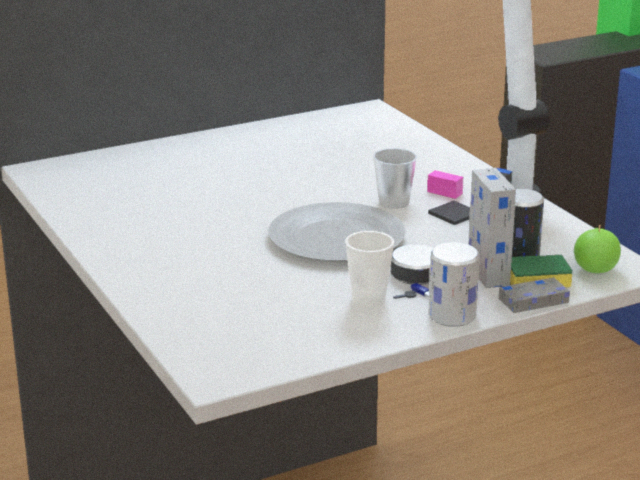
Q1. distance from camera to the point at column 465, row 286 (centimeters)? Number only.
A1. 203

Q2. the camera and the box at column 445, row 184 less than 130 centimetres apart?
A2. no

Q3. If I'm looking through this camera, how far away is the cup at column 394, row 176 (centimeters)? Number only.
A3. 242

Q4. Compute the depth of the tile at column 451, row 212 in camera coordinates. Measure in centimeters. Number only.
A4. 242

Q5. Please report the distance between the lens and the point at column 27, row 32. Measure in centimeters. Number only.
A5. 256

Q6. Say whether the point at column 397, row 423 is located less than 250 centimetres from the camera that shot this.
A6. no

